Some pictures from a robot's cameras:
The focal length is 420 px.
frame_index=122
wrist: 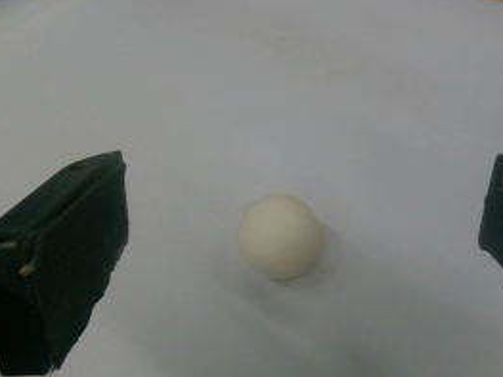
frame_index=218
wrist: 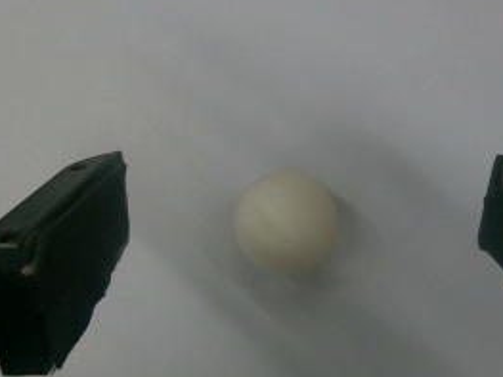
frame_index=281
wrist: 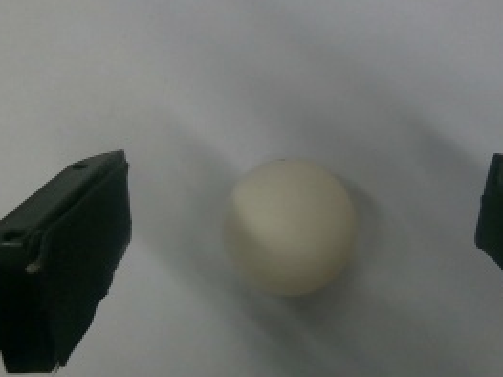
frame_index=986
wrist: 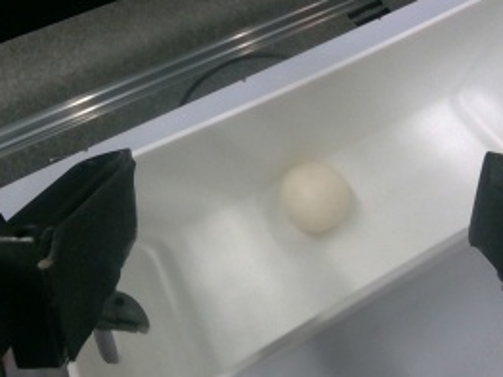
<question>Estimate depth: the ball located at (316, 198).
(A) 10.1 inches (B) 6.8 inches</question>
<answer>A</answer>
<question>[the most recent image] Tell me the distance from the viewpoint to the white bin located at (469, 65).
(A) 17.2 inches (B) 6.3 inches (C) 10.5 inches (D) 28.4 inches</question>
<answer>C</answer>
